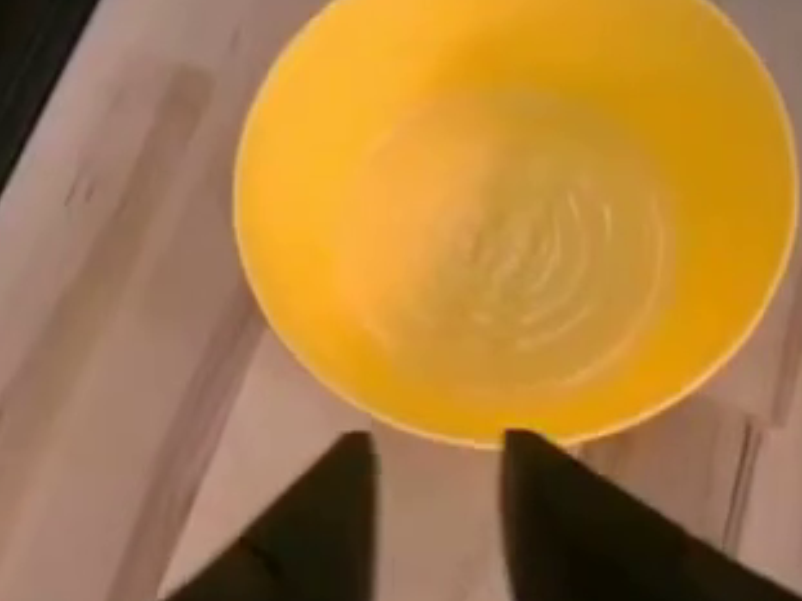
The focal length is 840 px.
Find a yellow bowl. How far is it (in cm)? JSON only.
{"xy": [519, 168], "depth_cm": 22.5}
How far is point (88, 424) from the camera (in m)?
0.230
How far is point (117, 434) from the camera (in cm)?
22.7
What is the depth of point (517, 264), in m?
0.220
